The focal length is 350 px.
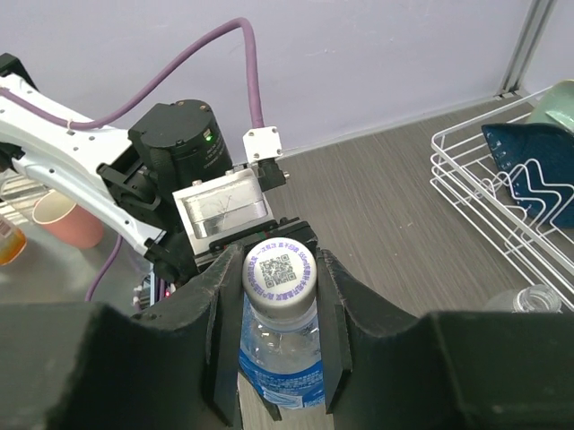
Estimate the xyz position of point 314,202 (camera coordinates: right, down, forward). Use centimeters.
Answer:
(4.9, -2.4, 66.8)

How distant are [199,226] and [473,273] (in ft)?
1.598

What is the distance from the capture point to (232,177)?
0.642 feet

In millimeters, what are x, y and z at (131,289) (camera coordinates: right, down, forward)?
(-273, 131, 608)

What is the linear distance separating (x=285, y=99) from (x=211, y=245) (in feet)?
1.869

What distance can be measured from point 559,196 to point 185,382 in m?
0.591

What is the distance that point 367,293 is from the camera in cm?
9.5

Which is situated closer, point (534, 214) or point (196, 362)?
point (196, 362)

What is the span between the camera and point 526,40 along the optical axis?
0.727m

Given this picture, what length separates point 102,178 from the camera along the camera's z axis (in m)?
0.327

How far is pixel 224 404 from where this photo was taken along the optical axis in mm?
98

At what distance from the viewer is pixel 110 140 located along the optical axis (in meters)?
0.348

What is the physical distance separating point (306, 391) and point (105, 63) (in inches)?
25.00

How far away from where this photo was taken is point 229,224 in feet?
0.623

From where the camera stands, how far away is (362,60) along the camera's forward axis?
0.700m

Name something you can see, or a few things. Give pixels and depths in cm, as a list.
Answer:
- pink paper cup (67, 220): 59.9 cm
- QR code (280, 274): 12.9 cm

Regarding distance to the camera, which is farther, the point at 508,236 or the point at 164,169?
the point at 508,236

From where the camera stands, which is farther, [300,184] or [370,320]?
[300,184]
